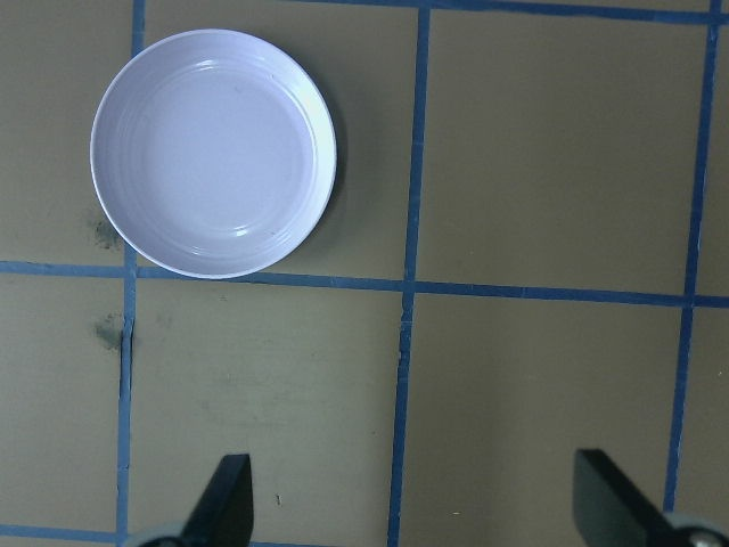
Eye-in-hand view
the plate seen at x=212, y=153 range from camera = 45 centimeters
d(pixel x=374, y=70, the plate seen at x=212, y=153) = 15 centimeters
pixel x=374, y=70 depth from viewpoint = 44 centimeters
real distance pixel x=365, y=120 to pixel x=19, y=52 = 30 centimeters
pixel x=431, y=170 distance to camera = 45 centimeters
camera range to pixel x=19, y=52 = 44 centimeters
